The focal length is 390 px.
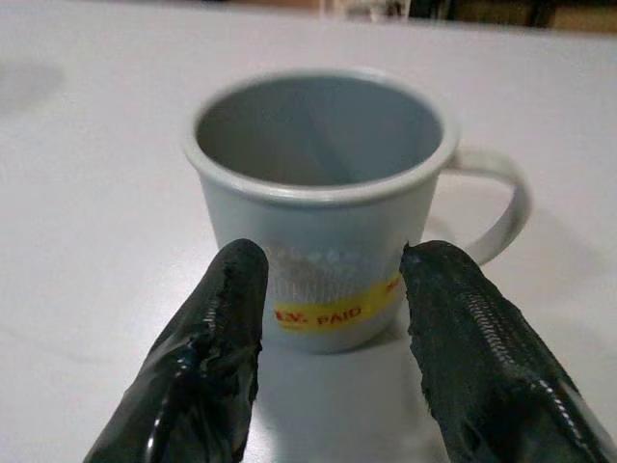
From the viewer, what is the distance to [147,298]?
6.45 inches

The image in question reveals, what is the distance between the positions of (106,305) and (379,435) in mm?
118

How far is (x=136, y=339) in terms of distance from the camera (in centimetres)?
15.0

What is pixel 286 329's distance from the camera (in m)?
0.139

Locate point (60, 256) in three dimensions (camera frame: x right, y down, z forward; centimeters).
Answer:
(-11.6, 1.3, 18.4)

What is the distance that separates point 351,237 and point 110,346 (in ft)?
0.342

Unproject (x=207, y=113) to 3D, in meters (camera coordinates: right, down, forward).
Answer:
(-0.033, -0.038, 0.130)

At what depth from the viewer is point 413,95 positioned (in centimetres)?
13.4

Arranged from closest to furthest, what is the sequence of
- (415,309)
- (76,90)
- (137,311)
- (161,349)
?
1. (161,349)
2. (415,309)
3. (137,311)
4. (76,90)

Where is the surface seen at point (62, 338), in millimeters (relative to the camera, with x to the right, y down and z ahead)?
(-95, 42, 152)

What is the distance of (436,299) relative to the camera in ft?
0.248

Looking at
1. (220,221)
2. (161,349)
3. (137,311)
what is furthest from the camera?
(137,311)

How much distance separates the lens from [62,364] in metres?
0.143

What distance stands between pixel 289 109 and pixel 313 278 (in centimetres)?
7.3

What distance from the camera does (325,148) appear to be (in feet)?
0.557

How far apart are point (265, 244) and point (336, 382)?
59 millimetres

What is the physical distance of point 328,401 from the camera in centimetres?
13.2

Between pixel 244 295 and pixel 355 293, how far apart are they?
5.5 centimetres

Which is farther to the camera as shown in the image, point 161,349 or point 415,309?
point 415,309

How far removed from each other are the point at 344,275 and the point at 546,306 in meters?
0.097

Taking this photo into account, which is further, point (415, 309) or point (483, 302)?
point (415, 309)

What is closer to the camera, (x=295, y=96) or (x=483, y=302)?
(x=483, y=302)

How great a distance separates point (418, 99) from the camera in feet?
0.435
